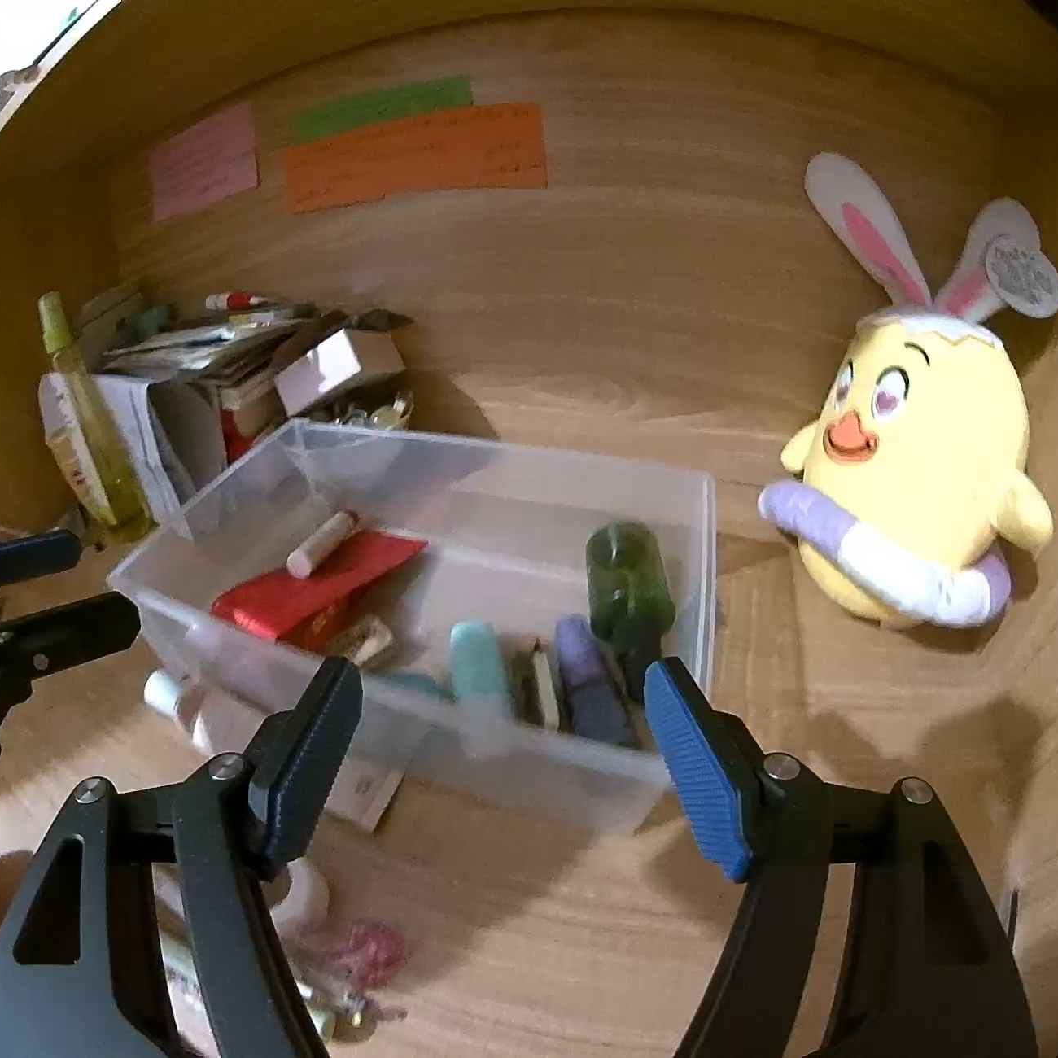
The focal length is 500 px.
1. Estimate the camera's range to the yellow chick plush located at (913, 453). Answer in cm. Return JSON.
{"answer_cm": 17.3}
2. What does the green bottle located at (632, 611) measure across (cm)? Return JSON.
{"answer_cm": 4.0}
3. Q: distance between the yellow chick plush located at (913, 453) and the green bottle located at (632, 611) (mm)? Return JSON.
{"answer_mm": 159}
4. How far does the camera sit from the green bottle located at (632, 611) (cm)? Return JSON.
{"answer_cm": 21.9}
